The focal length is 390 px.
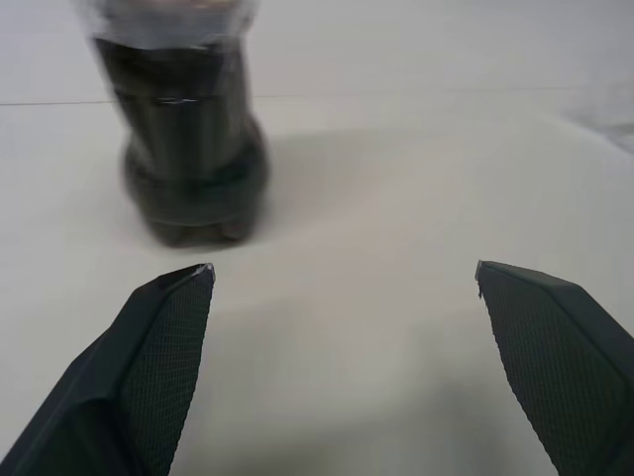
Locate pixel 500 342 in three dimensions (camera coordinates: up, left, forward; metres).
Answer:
(-0.024, -0.043, 0.090)

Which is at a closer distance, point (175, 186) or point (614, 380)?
point (614, 380)

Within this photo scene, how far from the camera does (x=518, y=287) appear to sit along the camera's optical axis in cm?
8.4

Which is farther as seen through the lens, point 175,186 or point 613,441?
point 175,186

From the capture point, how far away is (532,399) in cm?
7.7

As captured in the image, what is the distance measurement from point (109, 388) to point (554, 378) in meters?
0.07

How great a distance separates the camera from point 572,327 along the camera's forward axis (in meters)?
0.07

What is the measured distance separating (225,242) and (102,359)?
0.364ft

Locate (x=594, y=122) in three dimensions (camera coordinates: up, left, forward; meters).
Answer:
(0.092, -0.216, 0.301)

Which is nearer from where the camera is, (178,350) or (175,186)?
(178,350)

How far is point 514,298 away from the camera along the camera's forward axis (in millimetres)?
85

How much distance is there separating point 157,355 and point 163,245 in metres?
0.10

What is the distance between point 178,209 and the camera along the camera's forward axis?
0.471 ft

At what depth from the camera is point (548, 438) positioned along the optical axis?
72 millimetres

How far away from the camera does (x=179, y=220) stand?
0.15m

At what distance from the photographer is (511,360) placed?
8.5 centimetres

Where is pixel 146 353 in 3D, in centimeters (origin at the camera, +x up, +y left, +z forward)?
(-1.9, 2.8, 6.4)

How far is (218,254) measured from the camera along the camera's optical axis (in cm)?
16.5

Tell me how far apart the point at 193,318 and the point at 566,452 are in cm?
7.6

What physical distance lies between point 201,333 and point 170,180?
6.6 centimetres
